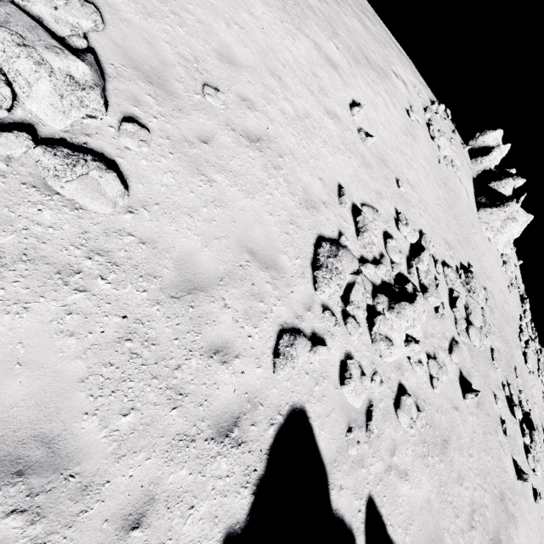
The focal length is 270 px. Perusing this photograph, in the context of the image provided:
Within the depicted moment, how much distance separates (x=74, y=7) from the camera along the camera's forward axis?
4309mm

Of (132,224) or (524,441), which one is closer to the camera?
(132,224)

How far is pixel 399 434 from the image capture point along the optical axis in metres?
6.91

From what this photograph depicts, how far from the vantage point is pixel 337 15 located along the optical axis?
12.7m

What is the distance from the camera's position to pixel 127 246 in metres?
3.99

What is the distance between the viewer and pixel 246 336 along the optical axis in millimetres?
4812

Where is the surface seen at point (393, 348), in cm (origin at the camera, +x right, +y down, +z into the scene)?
(319, 200, 716)

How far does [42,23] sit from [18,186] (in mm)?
2603

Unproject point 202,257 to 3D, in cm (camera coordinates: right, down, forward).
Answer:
(-120, -26, 473)

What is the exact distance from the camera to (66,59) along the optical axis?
375 centimetres

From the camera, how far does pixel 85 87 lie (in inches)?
151

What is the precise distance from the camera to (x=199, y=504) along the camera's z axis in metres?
3.60

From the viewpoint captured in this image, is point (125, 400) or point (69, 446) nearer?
point (69, 446)

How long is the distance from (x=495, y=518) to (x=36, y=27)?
16.9m

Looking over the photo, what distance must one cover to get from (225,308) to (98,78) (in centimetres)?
402

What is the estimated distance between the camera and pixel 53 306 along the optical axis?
3236mm

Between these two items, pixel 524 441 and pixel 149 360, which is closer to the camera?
pixel 149 360

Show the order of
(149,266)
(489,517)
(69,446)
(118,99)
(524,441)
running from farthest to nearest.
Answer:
(524,441) > (489,517) > (118,99) > (149,266) > (69,446)

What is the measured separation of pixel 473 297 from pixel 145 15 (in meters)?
15.9

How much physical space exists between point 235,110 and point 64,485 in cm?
720

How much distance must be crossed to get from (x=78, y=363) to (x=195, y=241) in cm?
240

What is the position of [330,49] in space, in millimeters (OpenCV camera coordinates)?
(2361, -9015, 11031)

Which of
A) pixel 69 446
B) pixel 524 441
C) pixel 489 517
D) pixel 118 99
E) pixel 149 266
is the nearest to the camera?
pixel 69 446
